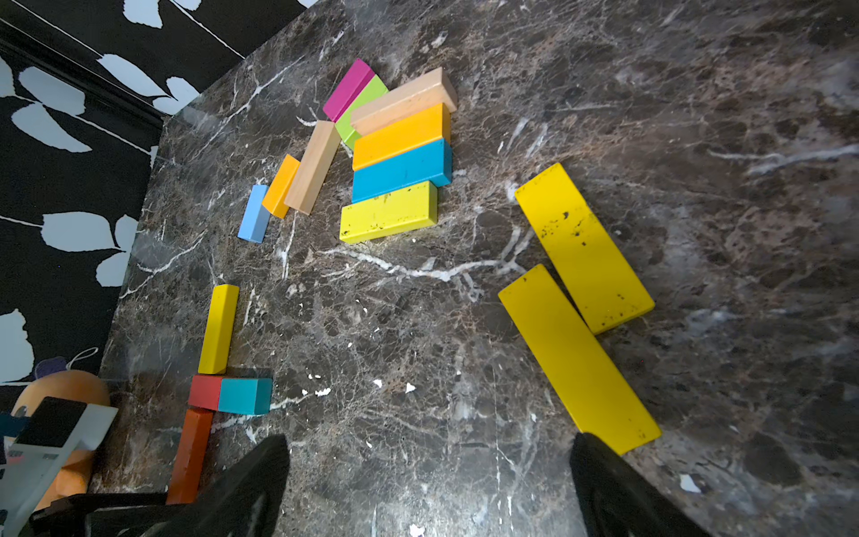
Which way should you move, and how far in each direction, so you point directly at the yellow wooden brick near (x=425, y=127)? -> Move 0.002 m to the left and 0.079 m up to align with the yellow wooden brick near (x=425, y=127).
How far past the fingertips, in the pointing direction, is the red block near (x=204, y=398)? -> 0.162 m ahead.
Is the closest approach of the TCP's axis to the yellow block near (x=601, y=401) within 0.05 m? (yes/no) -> no
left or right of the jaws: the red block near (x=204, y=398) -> From what I can see, left.
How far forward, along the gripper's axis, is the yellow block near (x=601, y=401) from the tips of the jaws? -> Roughly 0.042 m ahead of the tips.
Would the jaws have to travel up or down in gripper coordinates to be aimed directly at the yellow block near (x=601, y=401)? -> To aim directly at the yellow block near (x=601, y=401), the end effector must shift, in its own frame, down.
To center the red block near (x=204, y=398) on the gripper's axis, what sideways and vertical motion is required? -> To line the gripper up with the red block near (x=204, y=398) in its own frame, it should move 0.230 m to the left and 0.157 m down.
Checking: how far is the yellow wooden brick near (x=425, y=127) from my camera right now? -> About 0.237 m.
